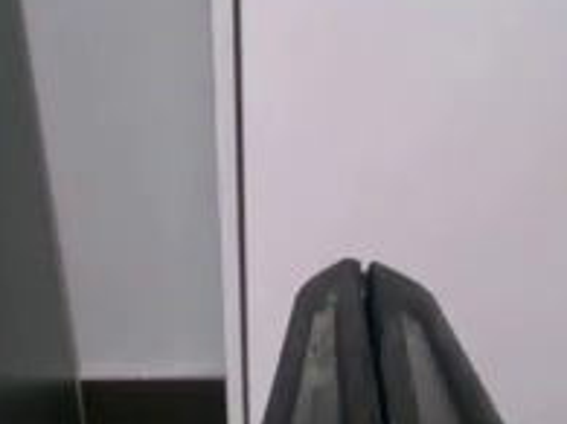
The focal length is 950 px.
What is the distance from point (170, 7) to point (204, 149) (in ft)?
0.366

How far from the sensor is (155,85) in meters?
0.723

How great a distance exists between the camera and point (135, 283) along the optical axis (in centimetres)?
81.1

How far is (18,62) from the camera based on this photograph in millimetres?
669

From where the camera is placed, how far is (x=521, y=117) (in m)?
0.451

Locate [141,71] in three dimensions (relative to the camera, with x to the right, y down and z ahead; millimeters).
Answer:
(-105, -100, 716)

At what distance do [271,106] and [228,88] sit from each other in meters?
0.021

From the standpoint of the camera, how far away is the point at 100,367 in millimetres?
855

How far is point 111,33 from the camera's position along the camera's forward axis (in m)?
0.703

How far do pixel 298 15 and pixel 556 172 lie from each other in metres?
0.148

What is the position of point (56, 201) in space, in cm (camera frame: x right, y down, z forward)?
(-18.2, -0.6, 76.8)

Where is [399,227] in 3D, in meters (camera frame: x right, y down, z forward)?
(0.057, 0.009, 0.479)

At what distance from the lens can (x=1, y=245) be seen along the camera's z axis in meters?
0.616

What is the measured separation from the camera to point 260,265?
1.594 feet

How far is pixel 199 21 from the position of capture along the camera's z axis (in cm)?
70.1

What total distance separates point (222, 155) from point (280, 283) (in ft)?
0.256

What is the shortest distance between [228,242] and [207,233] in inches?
12.10
